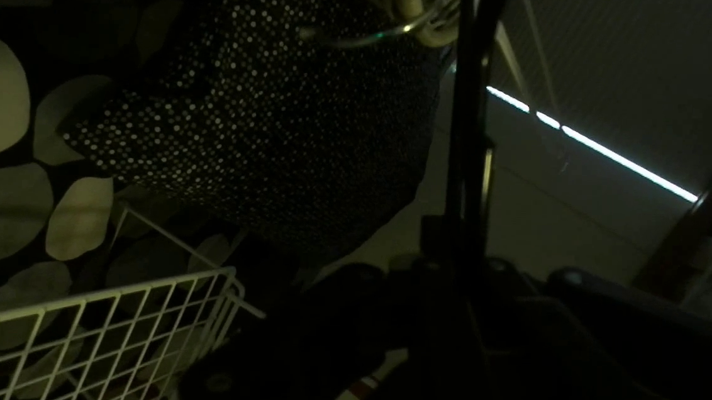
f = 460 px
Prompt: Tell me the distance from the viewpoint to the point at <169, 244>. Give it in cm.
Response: 63.0 cm.

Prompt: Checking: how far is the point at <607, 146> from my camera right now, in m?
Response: 1.052 m.

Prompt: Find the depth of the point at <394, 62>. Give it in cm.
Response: 57.1 cm.

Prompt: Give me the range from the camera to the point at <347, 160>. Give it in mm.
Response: 622 mm.

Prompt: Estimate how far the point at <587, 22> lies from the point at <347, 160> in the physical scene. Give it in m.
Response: 0.739 m.

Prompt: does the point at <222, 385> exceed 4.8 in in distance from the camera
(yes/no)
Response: No.

